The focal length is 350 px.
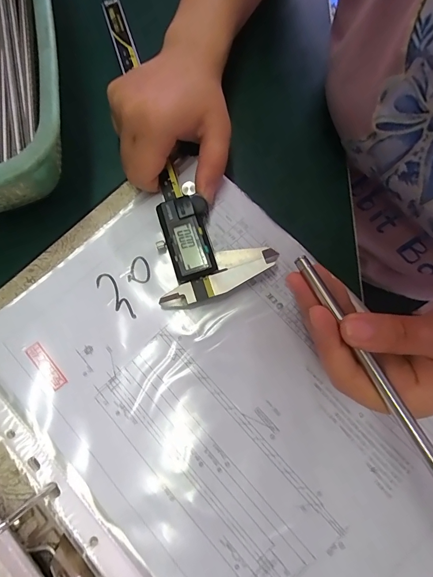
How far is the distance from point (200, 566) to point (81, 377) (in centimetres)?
13.7

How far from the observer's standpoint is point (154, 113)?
23.4 centimetres

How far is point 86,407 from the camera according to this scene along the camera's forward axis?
22.7 centimetres

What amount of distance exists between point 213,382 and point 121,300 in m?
0.085

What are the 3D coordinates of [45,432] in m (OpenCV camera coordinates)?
(-0.111, 0.094, 0.220)

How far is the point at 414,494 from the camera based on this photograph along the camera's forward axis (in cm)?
22.3

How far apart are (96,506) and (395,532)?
0.183 metres

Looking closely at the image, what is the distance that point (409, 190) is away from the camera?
256mm

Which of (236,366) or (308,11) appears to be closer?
(236,366)

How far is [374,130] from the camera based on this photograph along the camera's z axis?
243 millimetres

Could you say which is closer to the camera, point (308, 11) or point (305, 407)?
point (305, 407)

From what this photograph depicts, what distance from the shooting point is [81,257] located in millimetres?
248

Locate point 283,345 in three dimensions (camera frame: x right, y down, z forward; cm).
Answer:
(4.5, 3.9, 24.2)

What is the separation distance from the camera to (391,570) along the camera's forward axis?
21.3cm

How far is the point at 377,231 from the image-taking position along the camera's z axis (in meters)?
0.325

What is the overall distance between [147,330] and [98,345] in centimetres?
3.5

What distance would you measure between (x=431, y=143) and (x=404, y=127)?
0.77 inches

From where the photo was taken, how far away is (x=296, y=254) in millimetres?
255

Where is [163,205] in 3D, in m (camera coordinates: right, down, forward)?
(-0.038, -0.059, 0.245)

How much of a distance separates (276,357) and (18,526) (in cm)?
20.0
